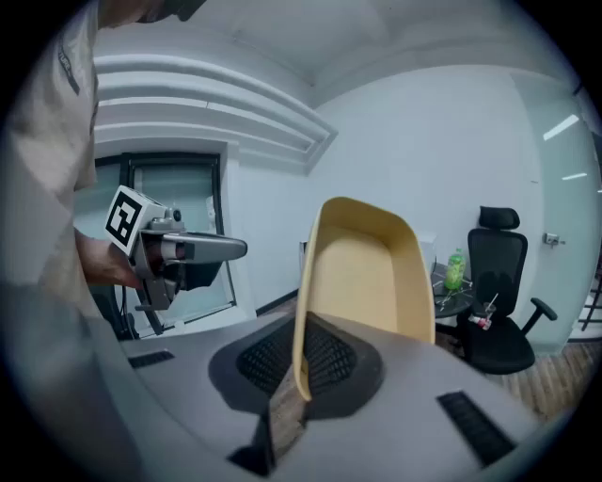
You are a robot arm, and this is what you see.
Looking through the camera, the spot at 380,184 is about 117.1 cm away.
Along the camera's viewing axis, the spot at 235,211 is 115.0 cm out.
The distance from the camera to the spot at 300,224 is 174.4 cm.
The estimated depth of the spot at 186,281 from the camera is 17.9 cm.
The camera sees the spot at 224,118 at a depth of 93.2 cm.
